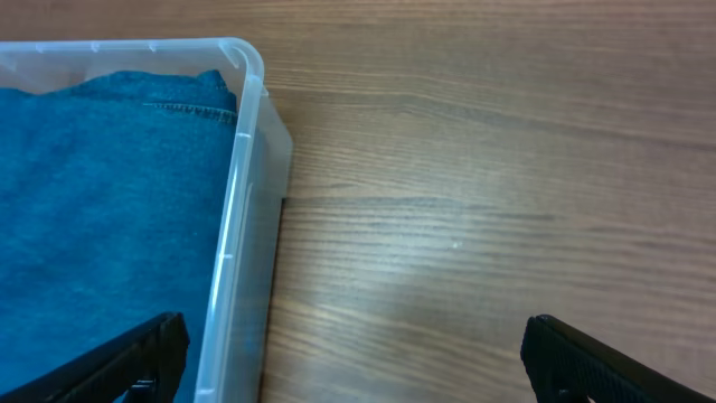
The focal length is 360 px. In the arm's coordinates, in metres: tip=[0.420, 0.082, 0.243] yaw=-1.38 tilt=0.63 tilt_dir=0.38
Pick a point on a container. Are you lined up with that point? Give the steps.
Container: pixel (43, 66)
Going straight down, the gripper lands at: (391, 288)
Error right in the picture ≈ -0.286 m
Error up in the picture ≈ 0.181 m
Picture right, in the arm's axes = (cos(yaw), sin(yaw)) = (cos(-1.38), sin(-1.38)) = (0.190, -0.982)
Picture up, in the arm's axes = (-sin(yaw), cos(yaw)) = (0.982, 0.190)
Move = error right * picture right + error up * picture up = -0.286 * (0.190, -0.982) + 0.181 * (0.982, 0.190) = (0.123, 0.315) m
Goal = tip + move = (0.420, 0.082) + (0.123, 0.315) = (0.543, 0.397) m
Length of the move = sqrt(0.123^2 + 0.315^2) = 0.338 m
Lined up (within 0.02 m)? 0.338 >= 0.02, so no
